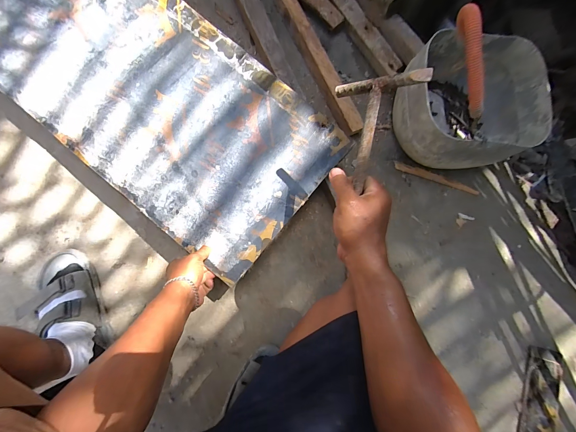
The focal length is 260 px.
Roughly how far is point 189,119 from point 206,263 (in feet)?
0.992

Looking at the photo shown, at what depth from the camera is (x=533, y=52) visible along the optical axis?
62.2cm

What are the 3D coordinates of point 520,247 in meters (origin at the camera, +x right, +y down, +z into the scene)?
(0.651, 0.089, 0.742)

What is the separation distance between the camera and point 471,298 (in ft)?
2.334

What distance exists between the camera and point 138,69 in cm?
56.1

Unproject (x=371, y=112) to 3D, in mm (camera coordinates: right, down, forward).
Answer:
(110, -137, 351)

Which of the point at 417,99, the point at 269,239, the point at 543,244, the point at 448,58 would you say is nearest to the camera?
the point at 269,239

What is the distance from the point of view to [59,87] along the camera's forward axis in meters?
0.544

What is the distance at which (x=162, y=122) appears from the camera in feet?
1.804

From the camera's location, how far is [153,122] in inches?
21.68

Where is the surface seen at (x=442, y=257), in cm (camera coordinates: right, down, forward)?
(40.9, 11.0, 70.1)

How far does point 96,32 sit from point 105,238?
0.448 m

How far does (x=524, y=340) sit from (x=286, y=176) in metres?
0.781

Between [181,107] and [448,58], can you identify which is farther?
[448,58]

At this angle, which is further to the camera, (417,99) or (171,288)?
(417,99)

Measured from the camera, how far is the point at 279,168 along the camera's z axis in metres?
0.548

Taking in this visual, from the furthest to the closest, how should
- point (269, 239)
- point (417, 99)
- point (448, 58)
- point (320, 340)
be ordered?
point (448, 58) > point (417, 99) > point (269, 239) > point (320, 340)

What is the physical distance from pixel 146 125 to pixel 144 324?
405mm

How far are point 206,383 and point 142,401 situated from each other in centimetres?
37.4

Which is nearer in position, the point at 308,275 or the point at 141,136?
the point at 141,136

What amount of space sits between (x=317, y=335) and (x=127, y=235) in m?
0.508

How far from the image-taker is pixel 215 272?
1.677 ft

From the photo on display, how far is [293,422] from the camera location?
0.986 ft
